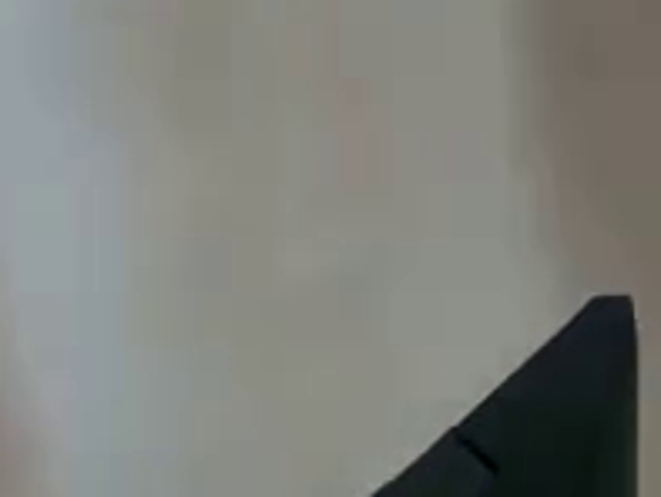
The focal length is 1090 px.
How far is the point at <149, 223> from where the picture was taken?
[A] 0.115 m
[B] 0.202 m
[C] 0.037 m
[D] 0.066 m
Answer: [B]
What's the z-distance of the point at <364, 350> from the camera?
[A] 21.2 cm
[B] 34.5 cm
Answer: [A]
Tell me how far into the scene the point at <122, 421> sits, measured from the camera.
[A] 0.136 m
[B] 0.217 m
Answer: [B]
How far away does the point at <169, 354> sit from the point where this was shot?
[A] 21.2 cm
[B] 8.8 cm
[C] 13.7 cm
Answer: [A]
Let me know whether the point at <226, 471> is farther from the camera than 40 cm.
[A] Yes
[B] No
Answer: [B]
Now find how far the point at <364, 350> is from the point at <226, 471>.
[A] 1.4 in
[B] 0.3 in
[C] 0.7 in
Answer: [A]
